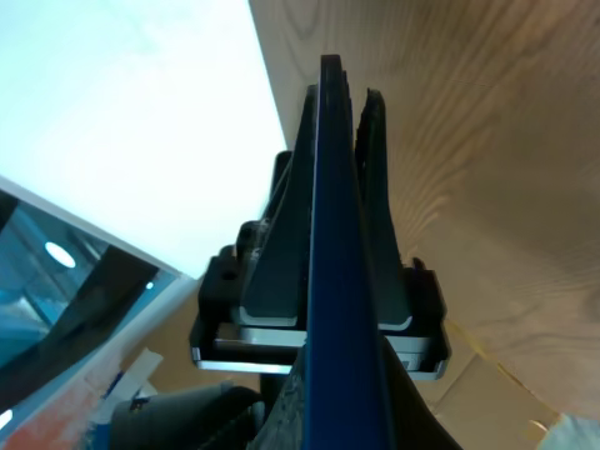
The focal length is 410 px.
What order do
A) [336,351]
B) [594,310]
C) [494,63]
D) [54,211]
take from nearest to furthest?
[336,351]
[494,63]
[594,310]
[54,211]

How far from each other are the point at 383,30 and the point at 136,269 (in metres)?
0.740

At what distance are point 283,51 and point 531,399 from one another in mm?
896

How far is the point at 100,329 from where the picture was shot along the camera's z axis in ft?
2.979

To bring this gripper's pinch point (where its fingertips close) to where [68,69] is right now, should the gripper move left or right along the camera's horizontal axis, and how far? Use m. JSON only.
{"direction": "left", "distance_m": 0.231}

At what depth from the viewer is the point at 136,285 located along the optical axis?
90.9 centimetres

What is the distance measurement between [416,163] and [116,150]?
376mm

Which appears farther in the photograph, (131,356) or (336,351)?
(131,356)

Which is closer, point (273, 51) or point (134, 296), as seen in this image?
point (273, 51)

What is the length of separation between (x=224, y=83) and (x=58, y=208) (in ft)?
0.883

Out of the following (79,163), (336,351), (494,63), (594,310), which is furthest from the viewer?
(79,163)

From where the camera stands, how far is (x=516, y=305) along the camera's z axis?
58.4cm

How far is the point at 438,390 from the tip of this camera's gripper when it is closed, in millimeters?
931

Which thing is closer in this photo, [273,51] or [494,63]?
[494,63]

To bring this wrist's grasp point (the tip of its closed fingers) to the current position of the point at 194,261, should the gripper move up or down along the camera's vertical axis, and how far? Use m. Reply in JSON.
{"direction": "down", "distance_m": 0.047}

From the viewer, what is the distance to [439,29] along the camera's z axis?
1.011 ft

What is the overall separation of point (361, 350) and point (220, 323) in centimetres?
10.3

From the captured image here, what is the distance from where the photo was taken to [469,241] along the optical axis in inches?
21.45

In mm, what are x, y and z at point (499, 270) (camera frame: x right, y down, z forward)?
(276, 63, 539)

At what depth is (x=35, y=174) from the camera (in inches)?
18.53

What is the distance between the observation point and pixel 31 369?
908 mm

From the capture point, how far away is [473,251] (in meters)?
0.558

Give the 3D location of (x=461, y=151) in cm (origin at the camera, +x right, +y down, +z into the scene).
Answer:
(16.7, -7.6, 40.5)

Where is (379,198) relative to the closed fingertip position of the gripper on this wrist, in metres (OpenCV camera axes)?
(0.017, -0.043, 0.028)

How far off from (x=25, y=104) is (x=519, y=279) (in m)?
0.591

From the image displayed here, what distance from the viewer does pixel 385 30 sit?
0.358 meters

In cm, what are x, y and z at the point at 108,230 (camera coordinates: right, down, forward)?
(-28.4, 0.8, 62.8)
